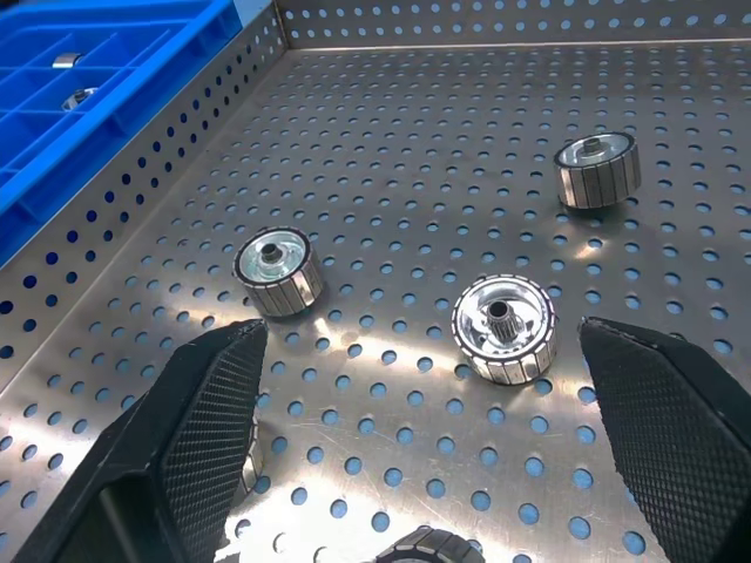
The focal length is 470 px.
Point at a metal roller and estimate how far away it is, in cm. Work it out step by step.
Pixel: (599, 173)
Edges: (593, 135), (603, 205)
Apparent span = √((603 - 593)² + (205 - 135)²) = 71 px
Real span ≈ 3.6 cm
Distance from the camera = focal length × real span / apparent span = 470 × 3.6 / 71 = 23.8 cm
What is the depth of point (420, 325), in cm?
22.1
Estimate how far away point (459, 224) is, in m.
0.257
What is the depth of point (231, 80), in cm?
37.5
